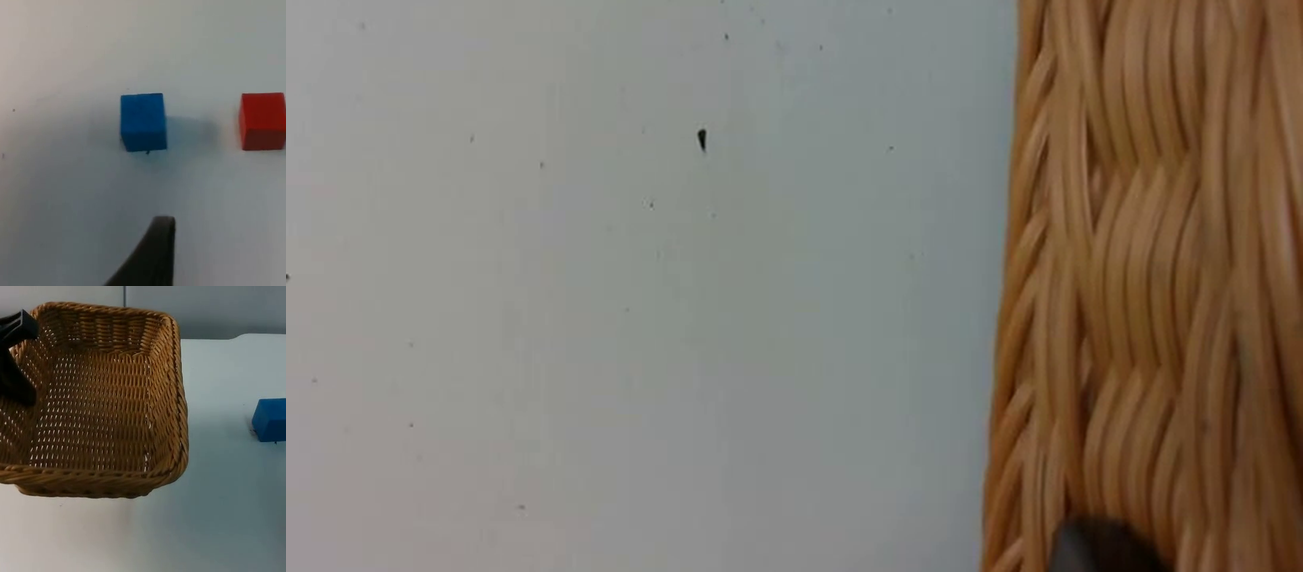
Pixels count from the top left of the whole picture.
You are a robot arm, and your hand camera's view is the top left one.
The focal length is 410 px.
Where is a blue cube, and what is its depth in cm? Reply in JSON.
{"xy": [143, 122], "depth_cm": 45.2}
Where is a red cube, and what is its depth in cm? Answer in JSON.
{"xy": [265, 120], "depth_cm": 45.0}
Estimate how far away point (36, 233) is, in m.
0.443
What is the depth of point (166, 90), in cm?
53.8
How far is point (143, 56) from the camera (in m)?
0.570
